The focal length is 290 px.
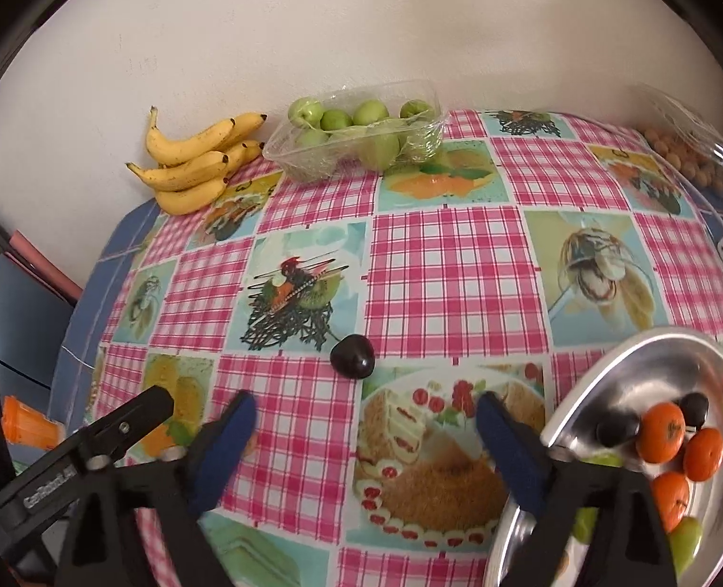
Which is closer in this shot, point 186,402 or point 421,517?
point 421,517

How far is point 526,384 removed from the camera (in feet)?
0.468

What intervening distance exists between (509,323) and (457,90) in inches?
11.91

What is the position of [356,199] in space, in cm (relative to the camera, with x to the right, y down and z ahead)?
(-0.5, -8.5, 25.5)

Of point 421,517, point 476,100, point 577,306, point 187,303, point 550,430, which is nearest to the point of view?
point 550,430

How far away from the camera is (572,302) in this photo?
6.15 inches

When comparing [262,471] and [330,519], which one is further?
[262,471]

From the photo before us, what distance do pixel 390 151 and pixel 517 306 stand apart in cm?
17.3

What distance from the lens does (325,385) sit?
0.587ft

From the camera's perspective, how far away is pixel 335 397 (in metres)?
0.173

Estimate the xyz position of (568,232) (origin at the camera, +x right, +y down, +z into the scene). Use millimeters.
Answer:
(159, -50, 180)

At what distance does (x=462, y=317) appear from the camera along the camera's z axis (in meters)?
0.176

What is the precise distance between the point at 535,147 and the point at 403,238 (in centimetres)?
19.4

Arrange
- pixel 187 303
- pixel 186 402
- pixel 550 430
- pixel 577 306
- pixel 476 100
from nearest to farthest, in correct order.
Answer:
pixel 550 430
pixel 577 306
pixel 186 402
pixel 187 303
pixel 476 100

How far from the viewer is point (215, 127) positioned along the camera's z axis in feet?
1.014

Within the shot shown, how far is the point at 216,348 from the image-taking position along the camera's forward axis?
22.1 cm

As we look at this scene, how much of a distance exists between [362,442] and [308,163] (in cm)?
24.0

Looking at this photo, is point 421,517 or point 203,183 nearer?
point 421,517

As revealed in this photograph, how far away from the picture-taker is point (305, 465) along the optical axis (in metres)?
0.155

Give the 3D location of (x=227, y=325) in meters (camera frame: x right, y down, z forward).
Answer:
(-0.116, 0.026, 0.231)

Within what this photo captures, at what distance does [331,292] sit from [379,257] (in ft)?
0.145

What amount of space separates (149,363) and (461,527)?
0.311 meters

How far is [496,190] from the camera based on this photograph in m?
0.219
